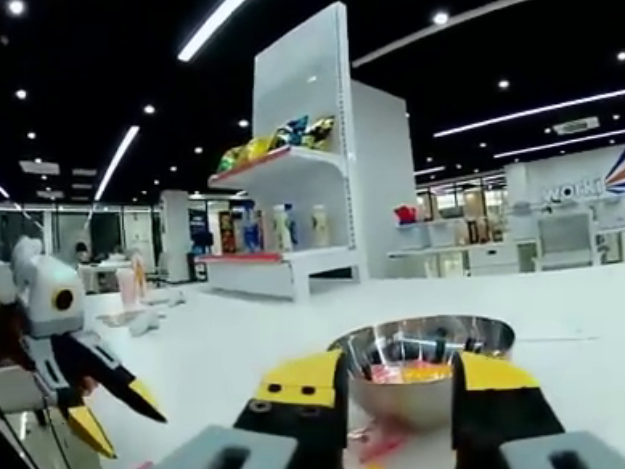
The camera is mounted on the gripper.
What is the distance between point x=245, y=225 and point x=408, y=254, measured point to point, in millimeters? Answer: 1869 mm
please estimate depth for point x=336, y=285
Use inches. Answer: 56.2 in
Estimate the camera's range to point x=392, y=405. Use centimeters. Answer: 25.9 cm
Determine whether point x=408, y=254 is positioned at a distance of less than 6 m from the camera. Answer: Yes
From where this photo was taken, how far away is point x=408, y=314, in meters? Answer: 0.784 m
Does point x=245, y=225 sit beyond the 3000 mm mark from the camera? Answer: No
